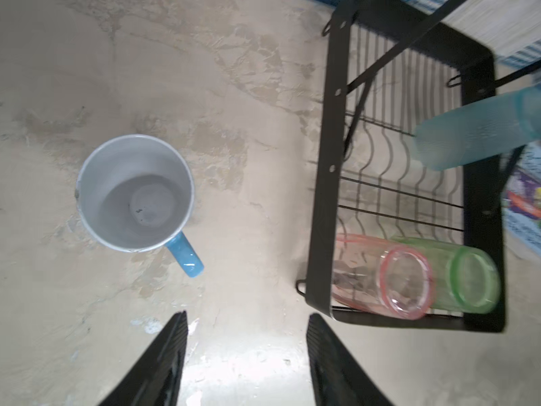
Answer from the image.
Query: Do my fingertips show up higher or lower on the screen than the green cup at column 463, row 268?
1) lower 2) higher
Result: 1)
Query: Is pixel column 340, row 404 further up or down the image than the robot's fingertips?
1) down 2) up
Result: 1)
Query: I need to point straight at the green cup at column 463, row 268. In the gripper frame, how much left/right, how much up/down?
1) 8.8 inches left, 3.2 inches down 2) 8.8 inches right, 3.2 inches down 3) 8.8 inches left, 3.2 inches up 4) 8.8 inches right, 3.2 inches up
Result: 2)
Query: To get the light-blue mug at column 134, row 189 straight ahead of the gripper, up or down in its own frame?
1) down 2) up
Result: 1)
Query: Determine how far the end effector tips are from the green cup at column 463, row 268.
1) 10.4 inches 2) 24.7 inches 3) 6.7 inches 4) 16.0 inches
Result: 1)
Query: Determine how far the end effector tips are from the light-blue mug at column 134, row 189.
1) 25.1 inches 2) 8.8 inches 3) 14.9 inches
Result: 2)
